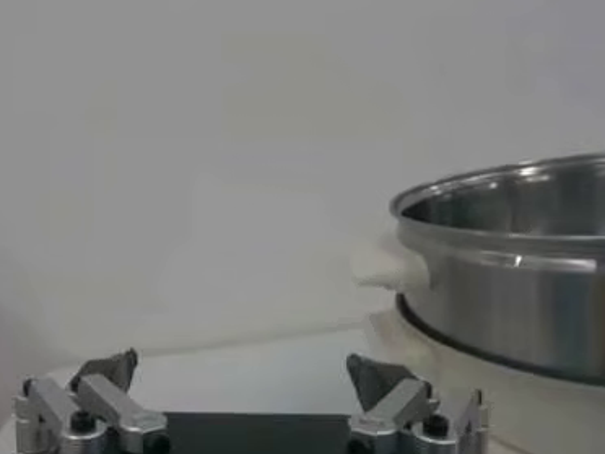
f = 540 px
the surface at (384, 166) or the steamer seen at (579, 288) in front: steamer seen at (579, 288)
the surface at (88, 7) depth (from camera) (mm): 646
depth reading for the surface at (431, 48) (mm): 697
